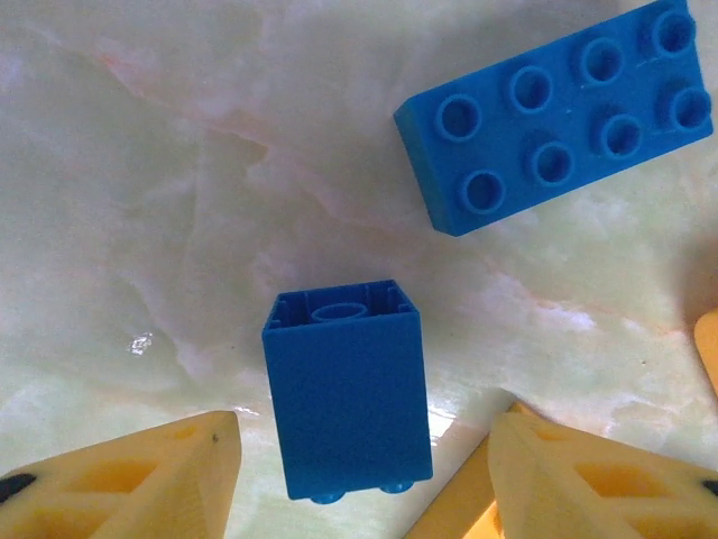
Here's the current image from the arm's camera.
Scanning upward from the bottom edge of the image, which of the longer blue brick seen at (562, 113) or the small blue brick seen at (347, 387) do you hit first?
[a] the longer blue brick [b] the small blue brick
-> b
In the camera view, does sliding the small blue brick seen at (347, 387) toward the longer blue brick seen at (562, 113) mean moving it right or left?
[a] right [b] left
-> a
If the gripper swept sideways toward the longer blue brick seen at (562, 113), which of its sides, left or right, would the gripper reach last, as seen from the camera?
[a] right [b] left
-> a
